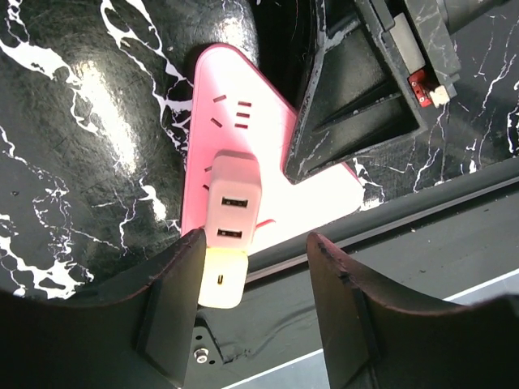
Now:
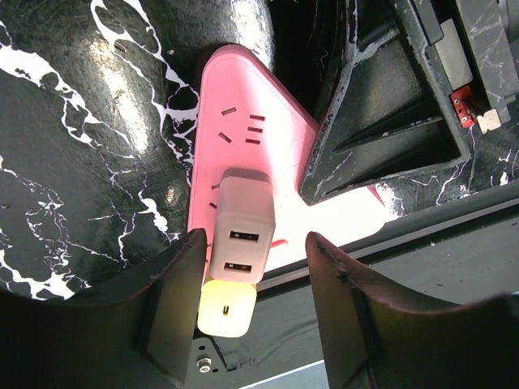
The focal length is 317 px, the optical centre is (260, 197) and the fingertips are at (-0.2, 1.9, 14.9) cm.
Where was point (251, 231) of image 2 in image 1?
[241, 197]
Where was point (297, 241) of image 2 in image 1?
[283, 220]
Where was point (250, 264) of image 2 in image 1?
[241, 230]
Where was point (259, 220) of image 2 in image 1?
[247, 187]
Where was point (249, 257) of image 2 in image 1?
[239, 223]
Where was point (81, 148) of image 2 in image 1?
[87, 137]
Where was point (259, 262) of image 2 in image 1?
[248, 228]
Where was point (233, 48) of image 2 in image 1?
[224, 44]
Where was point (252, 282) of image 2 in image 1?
[243, 248]
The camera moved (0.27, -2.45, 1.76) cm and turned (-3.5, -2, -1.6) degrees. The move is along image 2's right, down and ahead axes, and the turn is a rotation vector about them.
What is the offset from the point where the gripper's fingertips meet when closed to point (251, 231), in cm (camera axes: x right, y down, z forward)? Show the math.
Same point in image 1: (241, 197)
Lens distortion: small
With the camera's turn undone = (241, 197) rotated by (3.5, 2, 1.6) degrees = (252, 177)
Parallax in y = 177 - 231 = -54 px
Pixels from centre = 177 - 197 = -20 px
Depth = (focal length × move down - pixels from centre × move ahead) / parallax = (317 × (-2.45) - (-20) × 1.76) / (-54) = (-776.65 - (-35.2)) / (-54) = -741.45 / (-54) = 13.7 cm
Right of the camera = (x - centre x) × depth / focal length = (251 - 260) × 13.7 / 317 = -0.4 cm
Down from the camera = (y - centre y) × depth / focal length = (231 - 197) × 13.7 / 317 = 1.5 cm
From the fingertips = (right, down, depth) - fingertips = (-0.4, 1.5, 13.7) - (-0.2, 1.9, 14.9) = (-0.2, -0.4, -1.2) cm
Is that point where the fingertips would close? maybe
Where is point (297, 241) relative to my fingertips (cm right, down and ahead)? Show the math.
Same point in image 1: (283, 220)
Lens distortion: small
With the camera's turn undone = (283, 220) rotated by (3.5, 2, 1.6) degrees = (294, 201)
Parallax in y = 201 - 241 = -40 px
Pixels from centre = 201 - 197 = 4 px
Depth = (focal length × move down - pixels from centre × move ahead) / parallax = (317 × (-2.45) - 4 × 1.76) / (-40) = (-776.65 - 7.04) / (-40) = -783.69 / (-40) = 19.6 cm
Right of the camera = (x - centre x) × depth / focal length = (297 - 260) × 19.6 / 317 = 2.3 cm
Down from the camera = (y - centre y) × depth / focal length = (241 - 197) × 19.6 / 317 = 2.7 cm
From the fingertips = (right, down, depth) - fingertips = (2.3, 2.7, 19.6) - (-0.2, 1.9, 14.9) = (2.5, 0.8, 4.7) cm
Is that point where the fingertips would close? no
